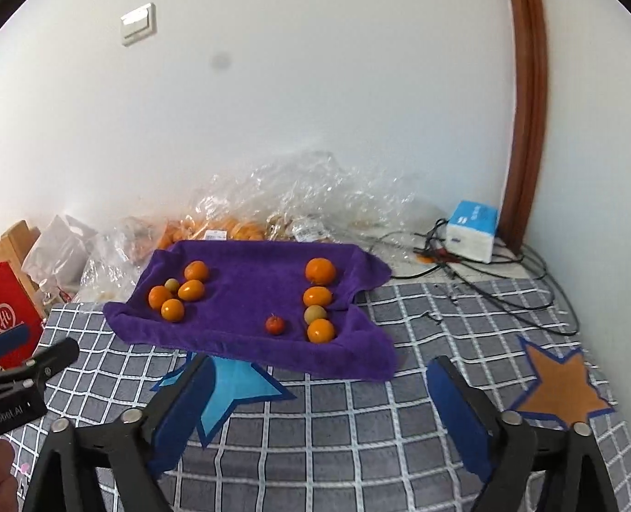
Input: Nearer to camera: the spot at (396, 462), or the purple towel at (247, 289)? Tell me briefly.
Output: the spot at (396, 462)
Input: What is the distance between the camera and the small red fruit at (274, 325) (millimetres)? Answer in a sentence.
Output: It's 331 mm away.
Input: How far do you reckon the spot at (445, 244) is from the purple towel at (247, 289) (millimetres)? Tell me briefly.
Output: Roughly 348 mm.
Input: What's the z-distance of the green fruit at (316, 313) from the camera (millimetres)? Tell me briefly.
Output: Around 336 mm.
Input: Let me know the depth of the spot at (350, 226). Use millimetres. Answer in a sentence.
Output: It's roughly 508 mm from the lens.
